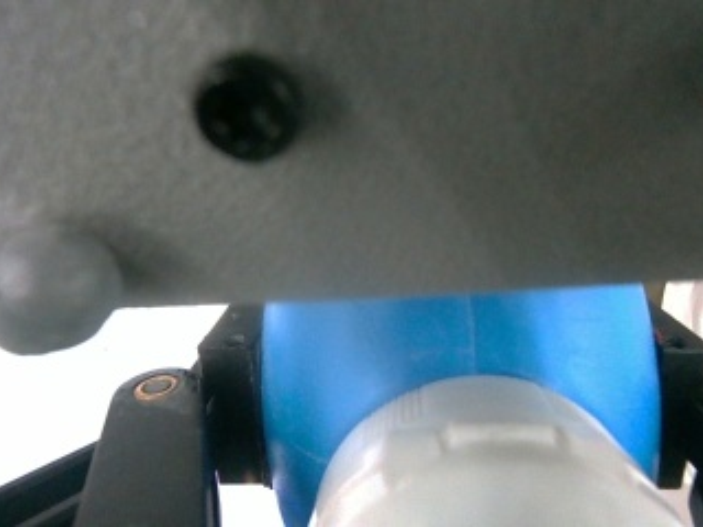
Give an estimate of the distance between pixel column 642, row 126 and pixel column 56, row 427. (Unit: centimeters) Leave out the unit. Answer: 38.9
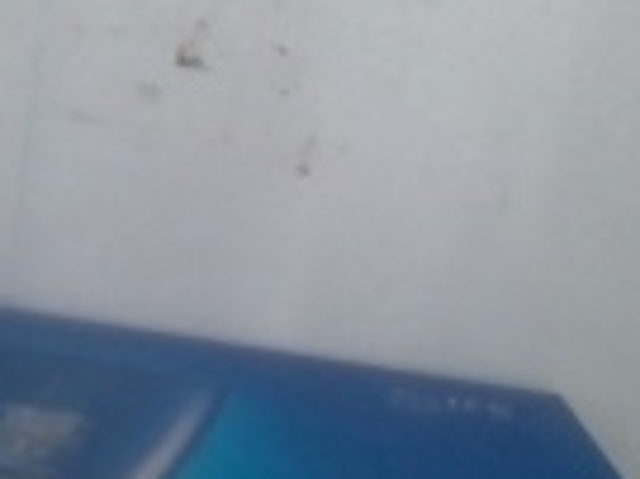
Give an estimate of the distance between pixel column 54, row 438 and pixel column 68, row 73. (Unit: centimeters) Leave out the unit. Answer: 12.5
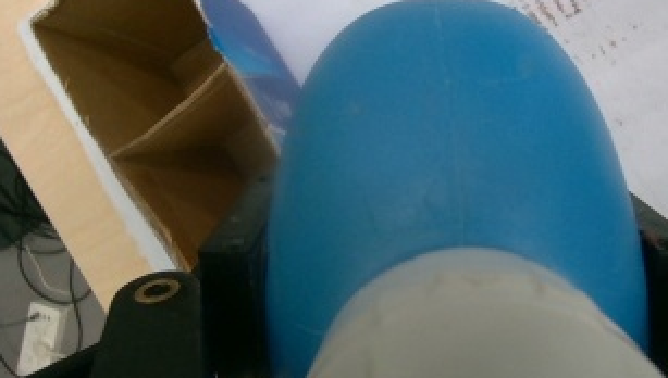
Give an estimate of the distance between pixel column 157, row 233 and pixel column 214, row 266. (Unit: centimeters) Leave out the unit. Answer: 25.1
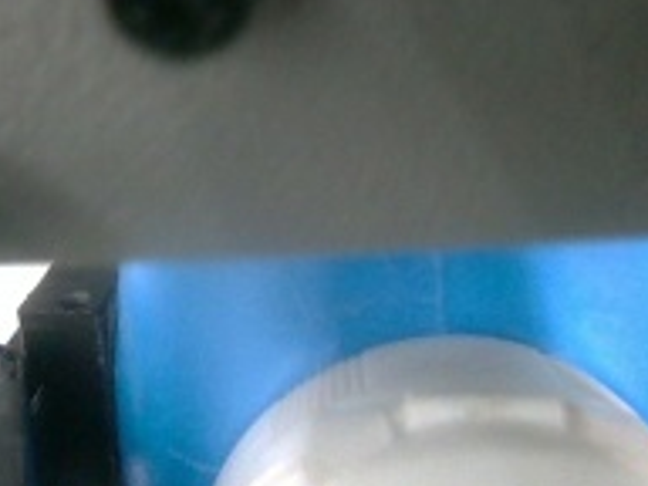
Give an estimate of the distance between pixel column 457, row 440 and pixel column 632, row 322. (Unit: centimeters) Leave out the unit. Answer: 2.6
